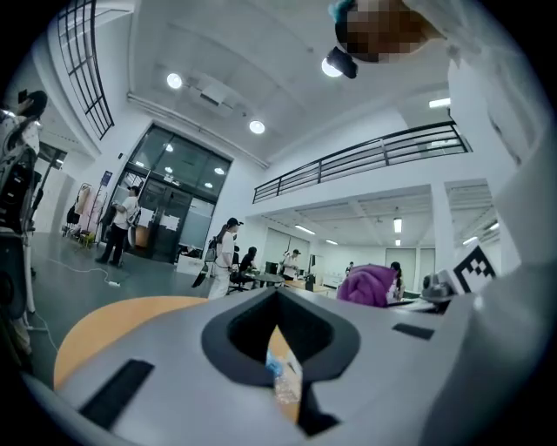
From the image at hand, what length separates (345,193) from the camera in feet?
7.476

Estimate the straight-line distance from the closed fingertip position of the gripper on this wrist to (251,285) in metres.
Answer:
3.492

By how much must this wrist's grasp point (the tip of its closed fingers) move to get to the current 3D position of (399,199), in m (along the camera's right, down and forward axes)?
(2.506, -0.513, 2.000)

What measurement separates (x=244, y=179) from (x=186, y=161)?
7.138ft

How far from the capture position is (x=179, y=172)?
3621 mm

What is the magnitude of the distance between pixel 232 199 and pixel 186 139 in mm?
2796

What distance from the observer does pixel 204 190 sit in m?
4.159

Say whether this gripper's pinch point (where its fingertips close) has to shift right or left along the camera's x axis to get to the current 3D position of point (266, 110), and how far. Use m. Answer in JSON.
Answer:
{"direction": "left", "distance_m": 0.316}

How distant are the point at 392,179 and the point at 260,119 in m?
3.985

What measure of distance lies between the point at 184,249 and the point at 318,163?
480.2cm

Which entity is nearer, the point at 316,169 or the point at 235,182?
the point at 316,169

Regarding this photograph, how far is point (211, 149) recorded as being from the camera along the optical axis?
4.179m

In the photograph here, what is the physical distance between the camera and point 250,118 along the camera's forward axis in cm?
354.1

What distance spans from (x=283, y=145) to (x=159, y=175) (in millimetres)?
4336

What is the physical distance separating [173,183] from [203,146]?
1734mm

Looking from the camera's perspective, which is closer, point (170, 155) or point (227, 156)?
point (170, 155)

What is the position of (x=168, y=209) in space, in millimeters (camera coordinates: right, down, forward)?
(-3468, -405, 3483)

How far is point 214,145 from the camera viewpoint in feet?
13.354

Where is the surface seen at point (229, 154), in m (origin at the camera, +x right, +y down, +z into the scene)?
(-1.795, -2.548, 4.466)

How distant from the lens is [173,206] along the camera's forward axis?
3582 mm

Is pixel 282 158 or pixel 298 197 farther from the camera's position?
pixel 282 158

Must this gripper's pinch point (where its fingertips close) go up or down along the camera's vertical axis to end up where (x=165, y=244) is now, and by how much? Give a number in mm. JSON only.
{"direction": "down", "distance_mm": 653}

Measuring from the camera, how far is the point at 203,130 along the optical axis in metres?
3.595

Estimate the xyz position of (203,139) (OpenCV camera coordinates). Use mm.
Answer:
(-2578, -2884, 3791)

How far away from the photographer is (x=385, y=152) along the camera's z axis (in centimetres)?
186.7
